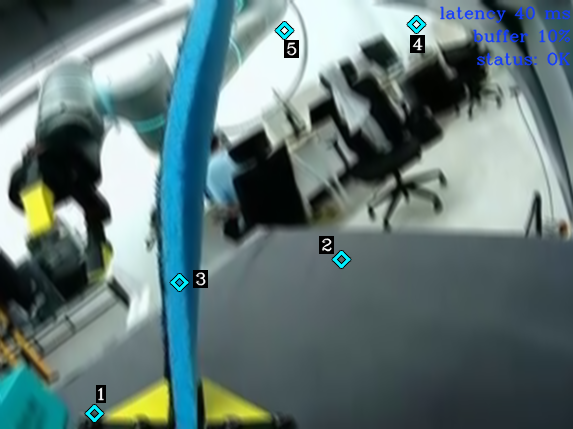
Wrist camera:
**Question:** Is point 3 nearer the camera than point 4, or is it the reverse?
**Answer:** point 3

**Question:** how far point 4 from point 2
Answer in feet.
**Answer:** 15.2

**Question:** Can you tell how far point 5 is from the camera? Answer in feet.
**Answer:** 12.1

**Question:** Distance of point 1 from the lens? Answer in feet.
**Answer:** 1.6

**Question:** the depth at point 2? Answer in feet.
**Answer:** 1.9

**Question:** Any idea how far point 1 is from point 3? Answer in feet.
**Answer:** 2.0

